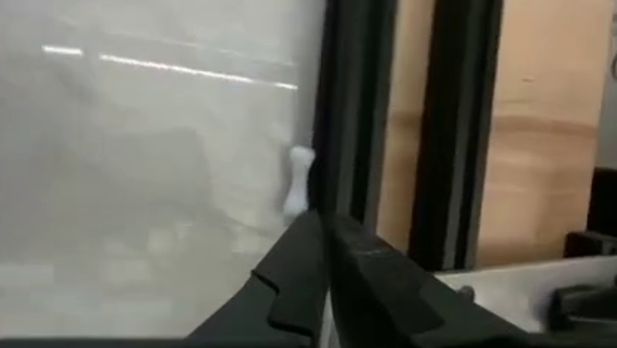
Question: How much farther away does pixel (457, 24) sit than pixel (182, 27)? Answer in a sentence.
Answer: Pixel (457, 24) is 4.6 centimeters farther back.

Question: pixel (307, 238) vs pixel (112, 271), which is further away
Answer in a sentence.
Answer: Pixel (112, 271) is more distant.

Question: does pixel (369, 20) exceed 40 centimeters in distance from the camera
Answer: No.

